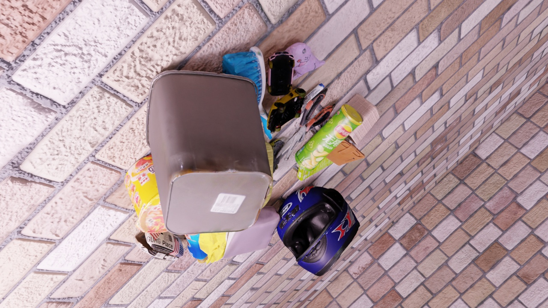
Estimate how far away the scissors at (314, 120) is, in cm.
105.6
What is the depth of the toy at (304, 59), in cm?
84.0
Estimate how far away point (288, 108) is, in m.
0.88
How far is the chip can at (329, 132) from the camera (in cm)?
109.6
